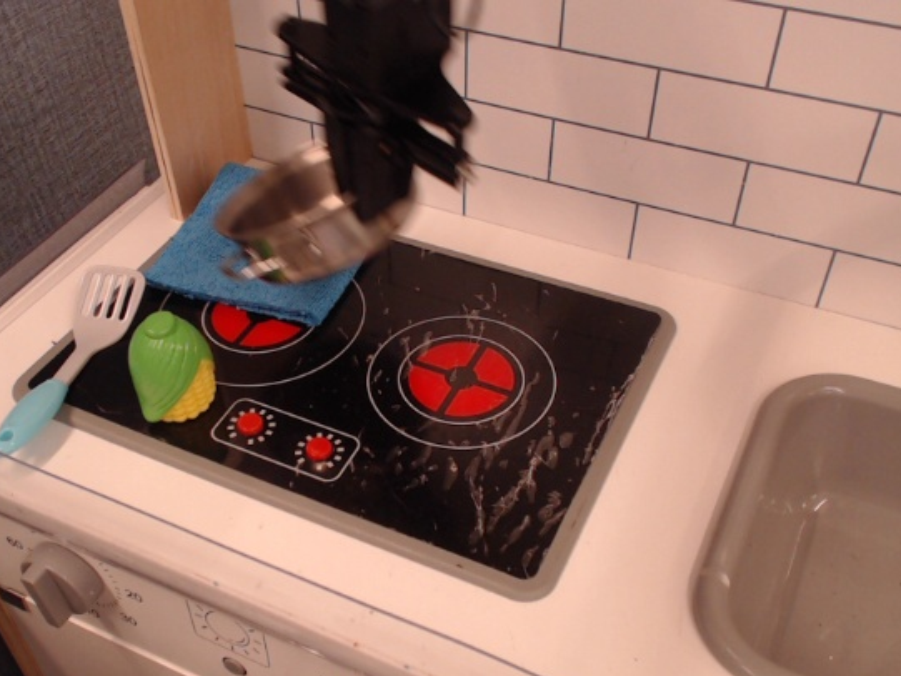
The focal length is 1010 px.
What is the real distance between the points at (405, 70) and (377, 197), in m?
0.055
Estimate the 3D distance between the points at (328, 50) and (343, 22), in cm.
1.9
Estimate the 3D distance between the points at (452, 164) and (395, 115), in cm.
3.1
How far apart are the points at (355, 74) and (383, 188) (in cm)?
5.0
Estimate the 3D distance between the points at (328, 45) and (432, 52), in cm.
4.1
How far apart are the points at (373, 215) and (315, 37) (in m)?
0.076
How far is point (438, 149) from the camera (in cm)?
39.8
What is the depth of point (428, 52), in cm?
39.9
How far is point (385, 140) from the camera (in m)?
0.400
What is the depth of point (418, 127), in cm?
40.7
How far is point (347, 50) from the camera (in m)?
0.385
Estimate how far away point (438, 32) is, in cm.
39.7
